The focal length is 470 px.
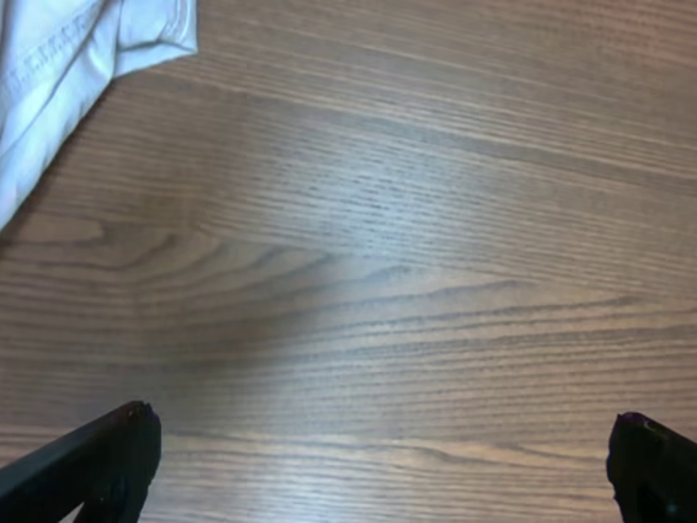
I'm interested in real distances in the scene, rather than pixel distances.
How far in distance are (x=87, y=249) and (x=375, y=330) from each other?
179mm

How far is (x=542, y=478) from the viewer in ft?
1.12

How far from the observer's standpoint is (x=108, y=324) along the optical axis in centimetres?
29.0

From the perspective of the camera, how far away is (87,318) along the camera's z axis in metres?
0.29

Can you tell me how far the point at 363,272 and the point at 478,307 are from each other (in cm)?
8.5

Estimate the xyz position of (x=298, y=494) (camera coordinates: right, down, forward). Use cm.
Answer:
(-3.3, 15.5, 31.6)

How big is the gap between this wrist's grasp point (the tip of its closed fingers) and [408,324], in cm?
22.5

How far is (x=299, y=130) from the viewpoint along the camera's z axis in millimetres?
296

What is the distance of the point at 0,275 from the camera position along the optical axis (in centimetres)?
27.9

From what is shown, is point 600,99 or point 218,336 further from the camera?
point 600,99

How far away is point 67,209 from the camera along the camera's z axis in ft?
0.92

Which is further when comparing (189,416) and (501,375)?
(501,375)

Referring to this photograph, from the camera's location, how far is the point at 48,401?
0.29 m

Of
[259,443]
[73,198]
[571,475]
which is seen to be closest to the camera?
[73,198]

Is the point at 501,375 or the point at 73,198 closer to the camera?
the point at 73,198

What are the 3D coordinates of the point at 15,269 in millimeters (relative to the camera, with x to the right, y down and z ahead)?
(-187, 5, 280)

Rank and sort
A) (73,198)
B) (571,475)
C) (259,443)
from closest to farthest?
(73,198) < (259,443) < (571,475)

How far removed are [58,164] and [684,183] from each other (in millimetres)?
426

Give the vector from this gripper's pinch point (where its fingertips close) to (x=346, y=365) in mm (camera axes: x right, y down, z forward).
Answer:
(-8, 35, 218)

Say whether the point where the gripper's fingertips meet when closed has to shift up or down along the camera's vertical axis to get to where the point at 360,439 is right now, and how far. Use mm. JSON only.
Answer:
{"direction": "down", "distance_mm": 86}

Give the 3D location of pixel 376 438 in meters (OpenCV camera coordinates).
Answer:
(0.020, 0.120, 0.321)

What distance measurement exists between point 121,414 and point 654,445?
3.71 inches

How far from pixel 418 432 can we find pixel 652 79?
1.014 ft

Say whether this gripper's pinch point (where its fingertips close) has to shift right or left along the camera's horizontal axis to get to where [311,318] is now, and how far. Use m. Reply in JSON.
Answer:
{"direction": "left", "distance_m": 0.030}

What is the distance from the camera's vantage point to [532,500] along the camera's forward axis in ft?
1.13

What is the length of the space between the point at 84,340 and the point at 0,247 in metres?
0.07

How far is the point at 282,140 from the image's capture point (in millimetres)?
295
